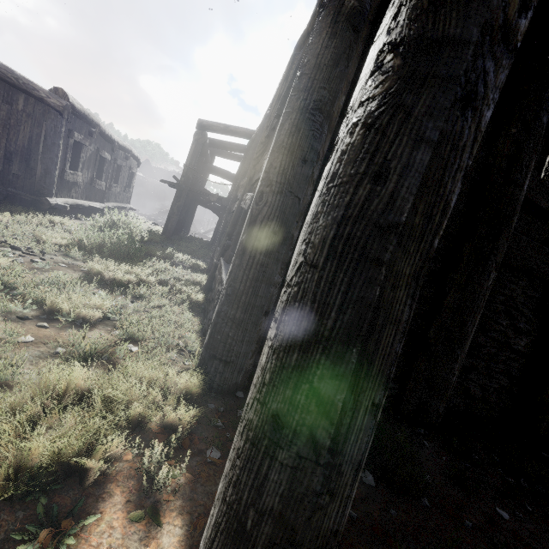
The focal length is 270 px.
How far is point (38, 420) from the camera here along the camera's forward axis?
1.65 meters

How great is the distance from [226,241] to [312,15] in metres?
3.69

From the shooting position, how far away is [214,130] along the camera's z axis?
37.1ft

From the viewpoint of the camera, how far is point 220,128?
37.0 ft

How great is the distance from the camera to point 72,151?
349 inches

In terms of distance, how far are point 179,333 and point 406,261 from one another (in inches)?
134

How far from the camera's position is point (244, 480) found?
31.1 inches

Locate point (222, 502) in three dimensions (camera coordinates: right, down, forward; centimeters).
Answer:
(-16, 71, 86)

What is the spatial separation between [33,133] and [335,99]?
8636 millimetres

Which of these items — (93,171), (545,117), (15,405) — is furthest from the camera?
(93,171)

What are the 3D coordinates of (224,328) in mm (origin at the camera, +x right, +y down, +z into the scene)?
(-483, 524, 2643)

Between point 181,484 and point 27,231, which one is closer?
point 181,484

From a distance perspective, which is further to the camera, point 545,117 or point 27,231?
point 27,231

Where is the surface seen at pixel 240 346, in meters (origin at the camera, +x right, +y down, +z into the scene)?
(-0.33, 0.69, 2.65)

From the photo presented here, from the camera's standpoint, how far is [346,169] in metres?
0.79

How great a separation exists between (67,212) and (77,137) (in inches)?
92.9

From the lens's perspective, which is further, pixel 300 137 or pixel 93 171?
pixel 93 171

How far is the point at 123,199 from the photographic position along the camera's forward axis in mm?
15039

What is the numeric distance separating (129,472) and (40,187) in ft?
29.0

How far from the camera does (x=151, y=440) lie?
5.74 feet

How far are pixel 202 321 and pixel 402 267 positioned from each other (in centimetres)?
391

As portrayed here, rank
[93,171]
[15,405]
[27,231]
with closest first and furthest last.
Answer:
[15,405] → [27,231] → [93,171]

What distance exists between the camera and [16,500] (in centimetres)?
128
